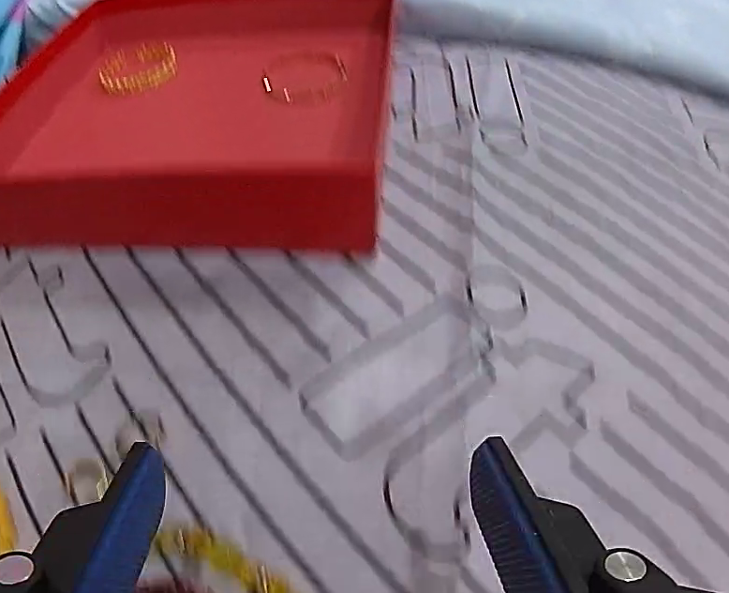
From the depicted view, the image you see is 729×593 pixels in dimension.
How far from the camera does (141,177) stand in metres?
0.224

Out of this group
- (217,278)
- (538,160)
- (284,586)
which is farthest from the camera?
(538,160)

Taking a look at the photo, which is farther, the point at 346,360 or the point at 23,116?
the point at 23,116

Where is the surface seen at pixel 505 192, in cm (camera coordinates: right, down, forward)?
(7.1, -5.2, 28.3)

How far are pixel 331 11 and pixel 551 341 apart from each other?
297 millimetres

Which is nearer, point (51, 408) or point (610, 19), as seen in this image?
point (51, 408)

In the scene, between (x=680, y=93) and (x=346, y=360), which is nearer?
(x=346, y=360)

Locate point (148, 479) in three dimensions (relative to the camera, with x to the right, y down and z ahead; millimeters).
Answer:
(-39, 34, 98)

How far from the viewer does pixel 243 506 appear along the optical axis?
0.607ft

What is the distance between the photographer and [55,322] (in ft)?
0.774

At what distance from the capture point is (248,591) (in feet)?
0.545

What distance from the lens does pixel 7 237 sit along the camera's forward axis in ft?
0.857

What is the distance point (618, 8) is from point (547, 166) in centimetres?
20.2

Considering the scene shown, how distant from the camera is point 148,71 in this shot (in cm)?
38.1

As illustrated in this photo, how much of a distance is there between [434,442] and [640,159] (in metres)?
0.215

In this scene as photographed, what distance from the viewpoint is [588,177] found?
29.1cm

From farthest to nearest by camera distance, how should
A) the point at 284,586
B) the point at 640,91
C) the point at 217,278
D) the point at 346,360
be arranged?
the point at 640,91 > the point at 217,278 > the point at 346,360 > the point at 284,586

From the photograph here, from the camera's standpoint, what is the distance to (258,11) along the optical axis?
0.393m

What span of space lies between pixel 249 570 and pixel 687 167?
31.0 centimetres

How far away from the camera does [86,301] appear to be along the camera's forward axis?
0.243 meters

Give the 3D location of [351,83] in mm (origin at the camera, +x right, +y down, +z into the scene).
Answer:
(-7, -135, 354)

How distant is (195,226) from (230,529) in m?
0.131

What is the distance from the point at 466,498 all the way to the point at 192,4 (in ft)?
1.283
